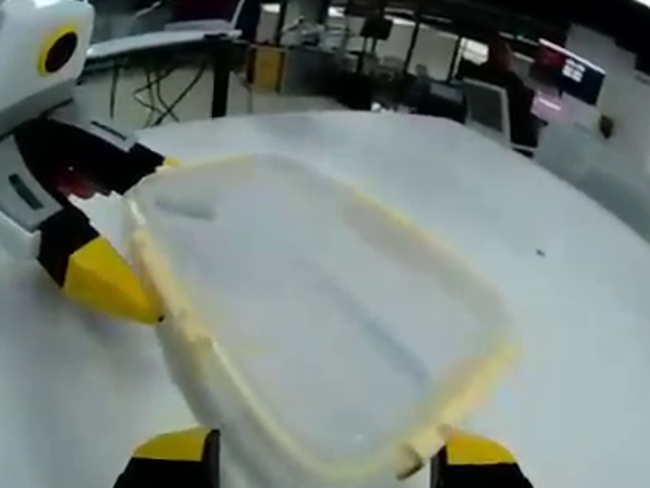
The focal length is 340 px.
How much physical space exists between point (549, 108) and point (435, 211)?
9.752ft

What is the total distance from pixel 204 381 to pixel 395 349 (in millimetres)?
100

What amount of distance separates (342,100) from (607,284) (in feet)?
16.20

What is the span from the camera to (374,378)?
157mm

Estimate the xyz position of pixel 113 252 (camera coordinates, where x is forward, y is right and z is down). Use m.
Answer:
(0.127, -0.091, 0.001)

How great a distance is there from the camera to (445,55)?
14.988ft

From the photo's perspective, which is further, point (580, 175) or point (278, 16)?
point (278, 16)

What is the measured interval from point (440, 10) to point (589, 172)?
17.142 ft

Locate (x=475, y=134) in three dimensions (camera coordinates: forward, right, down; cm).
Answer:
(86.5, 42.3, -32.1)

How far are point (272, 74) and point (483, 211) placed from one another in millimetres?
5090

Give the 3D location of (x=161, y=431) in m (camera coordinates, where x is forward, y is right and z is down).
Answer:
(0.122, -0.074, 0.082)

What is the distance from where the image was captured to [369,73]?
465.1 centimetres

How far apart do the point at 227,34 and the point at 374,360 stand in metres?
0.56

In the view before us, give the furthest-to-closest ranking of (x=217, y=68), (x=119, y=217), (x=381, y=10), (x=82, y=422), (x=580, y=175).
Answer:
(x=381, y=10), (x=580, y=175), (x=217, y=68), (x=119, y=217), (x=82, y=422)

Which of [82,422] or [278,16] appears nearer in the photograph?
[82,422]

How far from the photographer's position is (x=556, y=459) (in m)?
0.13

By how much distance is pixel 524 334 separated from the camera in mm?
214

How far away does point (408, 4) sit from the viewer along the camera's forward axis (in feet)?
14.43

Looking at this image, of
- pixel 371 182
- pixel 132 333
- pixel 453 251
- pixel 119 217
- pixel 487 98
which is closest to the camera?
pixel 132 333

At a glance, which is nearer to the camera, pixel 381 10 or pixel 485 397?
pixel 485 397

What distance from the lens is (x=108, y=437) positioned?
0.11 m

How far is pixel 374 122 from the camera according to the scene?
0.67 m

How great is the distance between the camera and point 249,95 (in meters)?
4.30
